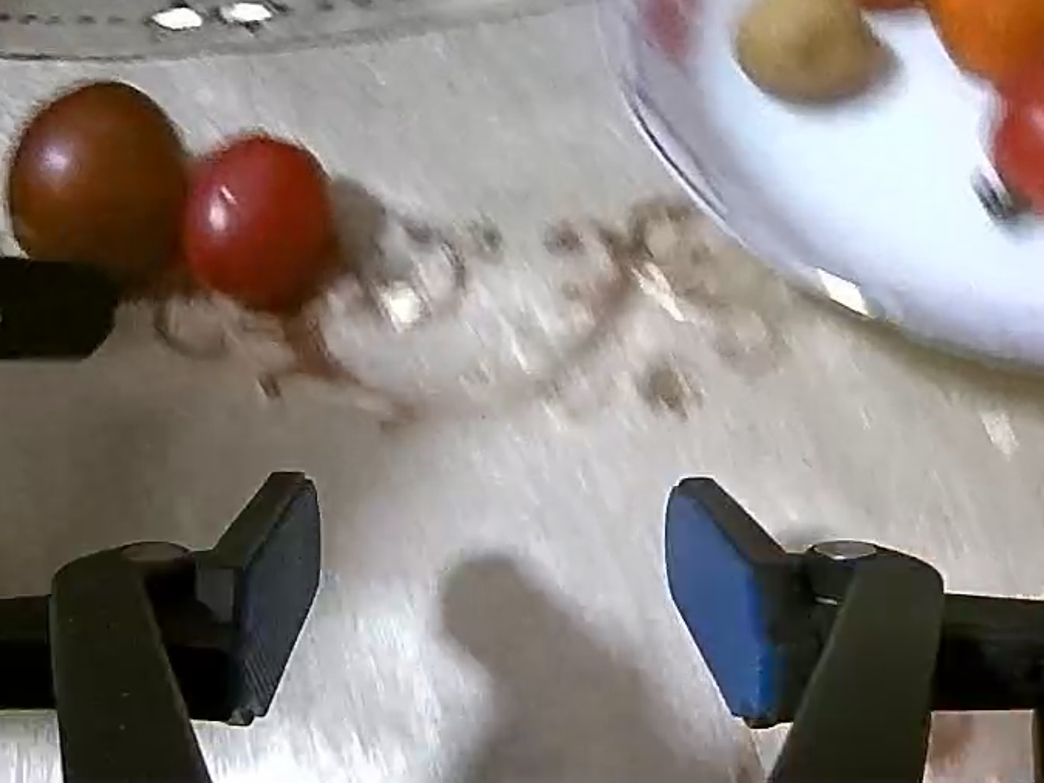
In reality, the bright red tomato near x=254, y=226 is 0.03m wide.
